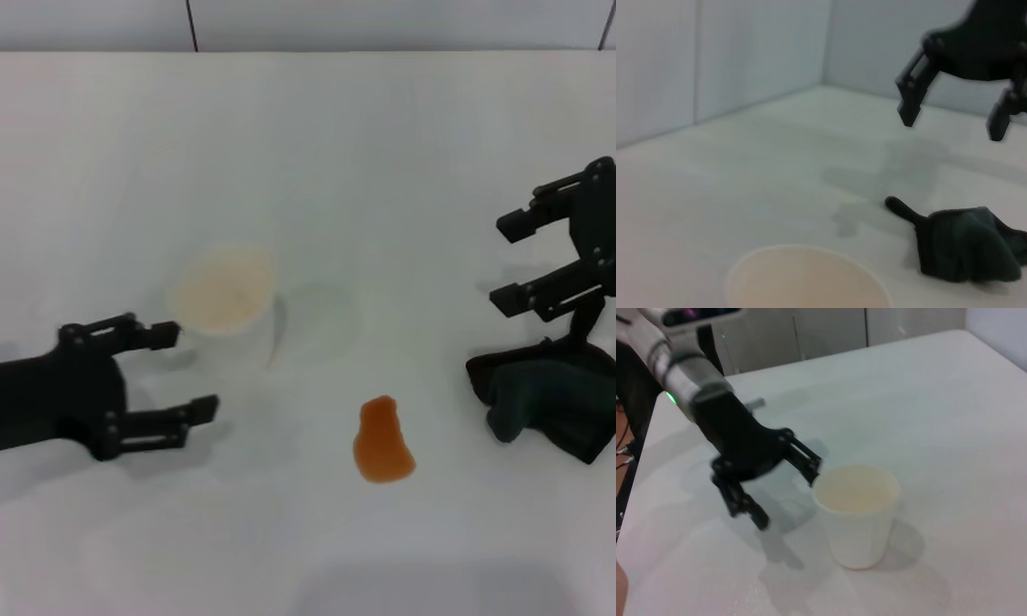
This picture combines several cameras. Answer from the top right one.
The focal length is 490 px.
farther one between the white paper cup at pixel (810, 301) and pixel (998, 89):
pixel (998, 89)
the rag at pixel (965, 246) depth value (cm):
38
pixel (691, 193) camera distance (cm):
45
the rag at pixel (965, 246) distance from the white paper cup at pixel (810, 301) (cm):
13
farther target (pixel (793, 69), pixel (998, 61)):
pixel (793, 69)
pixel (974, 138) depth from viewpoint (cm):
73
